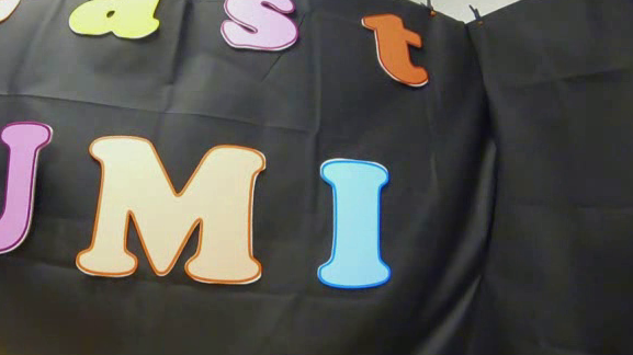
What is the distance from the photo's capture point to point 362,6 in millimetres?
959

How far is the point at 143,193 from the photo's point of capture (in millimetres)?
593

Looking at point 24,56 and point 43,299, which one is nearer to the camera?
point 43,299

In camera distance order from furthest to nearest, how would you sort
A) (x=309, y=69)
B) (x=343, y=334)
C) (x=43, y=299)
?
(x=309, y=69)
(x=343, y=334)
(x=43, y=299)

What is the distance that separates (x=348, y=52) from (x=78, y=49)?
26.32 inches

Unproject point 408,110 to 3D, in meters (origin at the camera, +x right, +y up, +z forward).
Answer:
(0.256, 0.200, 0.900)

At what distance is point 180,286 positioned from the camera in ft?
1.933

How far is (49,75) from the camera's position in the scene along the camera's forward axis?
57.2 centimetres

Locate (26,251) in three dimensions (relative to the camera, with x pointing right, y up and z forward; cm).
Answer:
(-53.1, -15.3, 47.2)

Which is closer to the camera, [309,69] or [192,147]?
[192,147]

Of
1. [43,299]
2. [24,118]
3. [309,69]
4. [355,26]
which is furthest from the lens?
[355,26]

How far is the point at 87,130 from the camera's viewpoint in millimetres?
576

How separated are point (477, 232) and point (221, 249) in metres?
0.704

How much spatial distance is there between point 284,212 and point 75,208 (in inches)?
16.50

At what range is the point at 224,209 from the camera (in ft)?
2.149

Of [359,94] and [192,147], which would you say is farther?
[359,94]

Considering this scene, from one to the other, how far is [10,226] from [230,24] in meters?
0.732

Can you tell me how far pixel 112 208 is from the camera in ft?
1.840

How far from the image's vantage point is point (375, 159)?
827mm

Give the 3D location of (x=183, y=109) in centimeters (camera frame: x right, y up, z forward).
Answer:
(-26.6, 16.8, 67.9)

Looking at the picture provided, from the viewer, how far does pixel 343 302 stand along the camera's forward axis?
71.2cm

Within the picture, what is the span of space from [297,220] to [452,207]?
1.422ft

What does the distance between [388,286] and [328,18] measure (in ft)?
2.581
